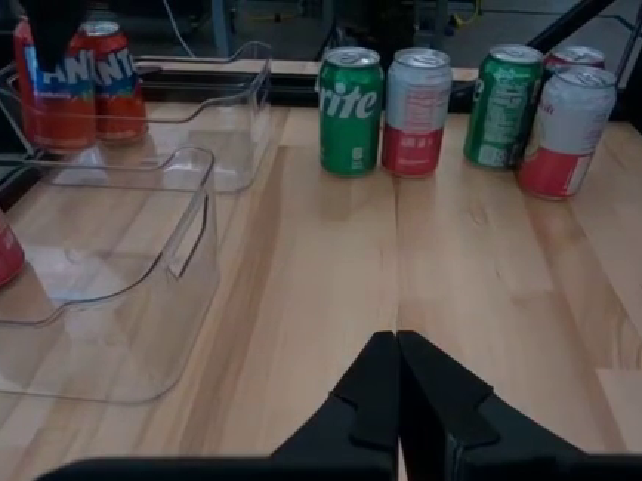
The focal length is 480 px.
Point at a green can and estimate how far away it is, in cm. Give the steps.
Pixel: (349, 86)
Endpoints: (349, 48), (349, 175)
Apparent size = 175 - 48 = 127 px
Actual size ≈ 12.8 cm
Distance from the camera = focal length × actual size / apparent size = 480 × 12.8 / 127 = 48.4 cm
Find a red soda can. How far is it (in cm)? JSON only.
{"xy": [120, 98], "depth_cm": 53.5}
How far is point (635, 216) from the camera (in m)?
0.492
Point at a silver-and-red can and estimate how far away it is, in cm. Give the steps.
Pixel: (419, 73)
Endpoints: (408, 177), (423, 49)
Apparent size = √((423 - 408)² + (177 - 49)²) = 129 px
Actual size ≈ 12.9 cm
Distance from the camera = focal length × actual size / apparent size = 480 × 12.9 / 129 = 48.0 cm
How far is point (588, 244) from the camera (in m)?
0.455
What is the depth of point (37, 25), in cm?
40.0
